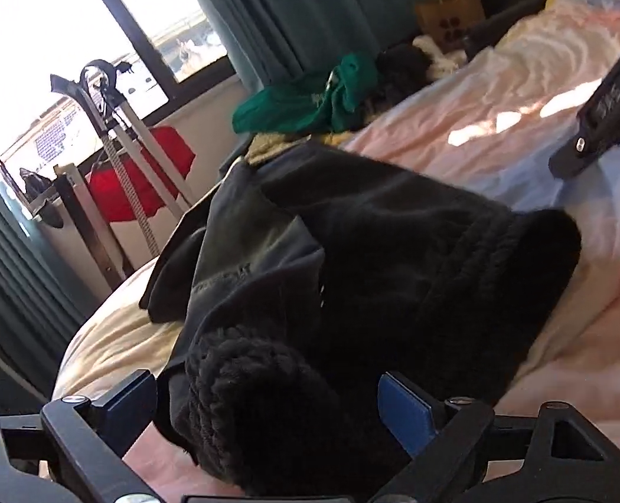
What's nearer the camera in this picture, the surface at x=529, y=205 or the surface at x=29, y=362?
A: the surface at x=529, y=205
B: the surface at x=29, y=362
A
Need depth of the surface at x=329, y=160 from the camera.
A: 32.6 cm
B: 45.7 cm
B
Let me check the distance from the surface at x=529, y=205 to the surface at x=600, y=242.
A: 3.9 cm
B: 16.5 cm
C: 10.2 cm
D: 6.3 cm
C
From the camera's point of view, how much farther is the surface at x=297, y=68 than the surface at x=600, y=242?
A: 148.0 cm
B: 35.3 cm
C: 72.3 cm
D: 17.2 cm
A
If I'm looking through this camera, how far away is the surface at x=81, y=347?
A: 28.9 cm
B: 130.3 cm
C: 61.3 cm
C
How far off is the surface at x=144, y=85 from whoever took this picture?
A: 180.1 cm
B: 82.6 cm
A
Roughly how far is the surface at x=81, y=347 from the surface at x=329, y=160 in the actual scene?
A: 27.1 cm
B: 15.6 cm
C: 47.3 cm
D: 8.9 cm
C
